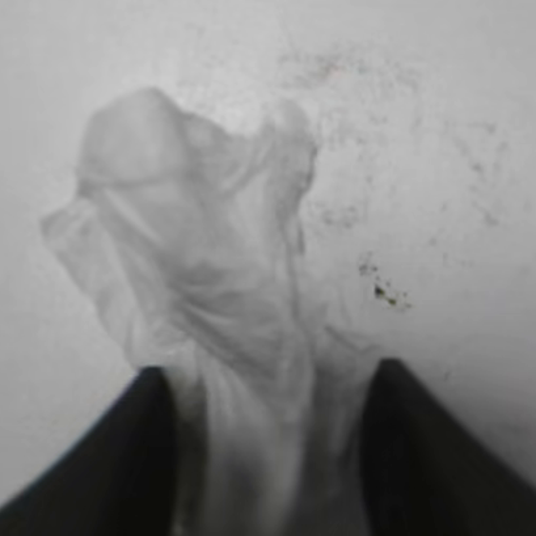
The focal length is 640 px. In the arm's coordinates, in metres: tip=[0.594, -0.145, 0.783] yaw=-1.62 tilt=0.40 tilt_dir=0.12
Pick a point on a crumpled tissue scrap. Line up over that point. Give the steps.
Crumpled tissue scrap: pixel (205, 321)
Going straight down, the gripper lands at: (271, 420)
Offset right in the picture ≈ -0.010 m
Offset up in the picture ≈ 0.021 m
Picture right, in the arm's axes = (cos(yaw), sin(yaw)) = (cos(-1.62), sin(-1.62)) = (-0.049, -0.999)
Picture up, in the arm's axes = (-sin(yaw), cos(yaw)) = (0.999, -0.049)
Move = offset right * picture right + offset up * picture up = -0.010 * (-0.049, -0.999) + 0.021 * (0.999, -0.049) = (0.021, 0.009) m
Goal = tip + move = (0.594, -0.145) + (0.021, 0.009) = (0.615, -0.136) m
Distance to move = sqrt(0.021^2 + 0.009^2) = 0.023 m
Lined up already (within 0.02 m)? 0.023 >= 0.02, so no
